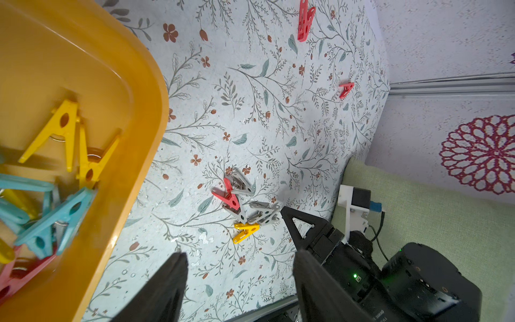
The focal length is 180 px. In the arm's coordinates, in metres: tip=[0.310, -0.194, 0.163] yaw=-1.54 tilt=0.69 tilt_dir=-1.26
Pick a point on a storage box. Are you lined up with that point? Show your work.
Storage box: pixel (133, 156)
Spot straight below the gripper: (161, 172)
Gap right in the image ≈ -0.029 m
Gap up in the image ≈ 0.034 m
Image right, in the arm's axes = (cos(yaw), sin(yaw)) = (cos(-1.54), sin(-1.54)) = (0.031, -1.000)
Image up, in the arm's axes = (-sin(yaw), cos(yaw)) = (1.000, 0.031)
Move = gap right × image right + gap up × image up = -0.029 × (0.031, -1.000) + 0.034 × (1.000, 0.031) = (0.033, 0.030) m
New position = tip + move = (0.310, -0.194) + (0.033, 0.030) = (0.343, -0.164) m
Distance to move = √(0.033² + 0.030²) = 0.045 m
Lined up (within 0.02 m)? 0.045 ≥ 0.02, so no
